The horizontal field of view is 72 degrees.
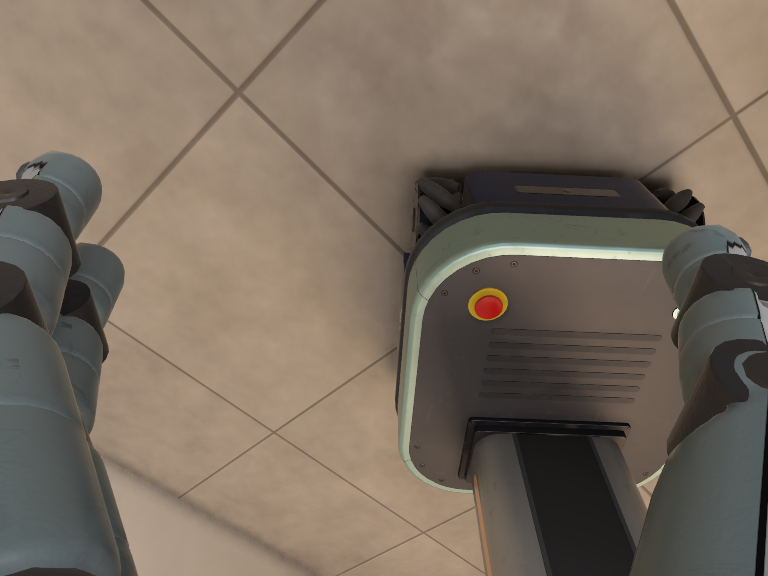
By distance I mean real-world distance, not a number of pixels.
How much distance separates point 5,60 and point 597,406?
946 mm

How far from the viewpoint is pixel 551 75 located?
730 mm

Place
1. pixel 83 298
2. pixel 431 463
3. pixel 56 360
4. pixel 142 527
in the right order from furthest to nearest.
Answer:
1. pixel 142 527
2. pixel 431 463
3. pixel 83 298
4. pixel 56 360

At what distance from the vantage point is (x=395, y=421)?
3.658 feet

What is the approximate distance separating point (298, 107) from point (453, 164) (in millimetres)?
243

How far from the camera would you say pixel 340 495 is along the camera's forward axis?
1258mm

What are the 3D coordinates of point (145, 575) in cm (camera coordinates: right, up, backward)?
(-50.2, -60.5, -111.2)

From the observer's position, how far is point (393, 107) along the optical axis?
75.6 cm

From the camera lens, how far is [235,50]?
0.716 m

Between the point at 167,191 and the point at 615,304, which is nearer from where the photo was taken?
the point at 615,304

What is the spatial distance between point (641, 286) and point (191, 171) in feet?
2.144

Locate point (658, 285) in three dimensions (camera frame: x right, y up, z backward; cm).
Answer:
(32.3, 0.3, -62.1)

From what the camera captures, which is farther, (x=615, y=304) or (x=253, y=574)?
(x=253, y=574)

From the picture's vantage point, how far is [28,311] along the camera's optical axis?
72mm

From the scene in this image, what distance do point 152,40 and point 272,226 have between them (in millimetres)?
307

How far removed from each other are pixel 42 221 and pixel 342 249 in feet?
2.611

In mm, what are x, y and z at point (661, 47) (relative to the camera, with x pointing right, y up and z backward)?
(372, 322, -708)

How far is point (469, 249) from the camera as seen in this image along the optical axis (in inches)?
23.76

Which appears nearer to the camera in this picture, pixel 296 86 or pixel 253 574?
pixel 296 86

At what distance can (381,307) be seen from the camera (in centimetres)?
95.1

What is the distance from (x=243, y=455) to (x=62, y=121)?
757 mm

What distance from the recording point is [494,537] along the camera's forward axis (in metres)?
0.628

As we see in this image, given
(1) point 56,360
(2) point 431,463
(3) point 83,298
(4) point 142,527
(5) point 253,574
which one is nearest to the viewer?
(1) point 56,360
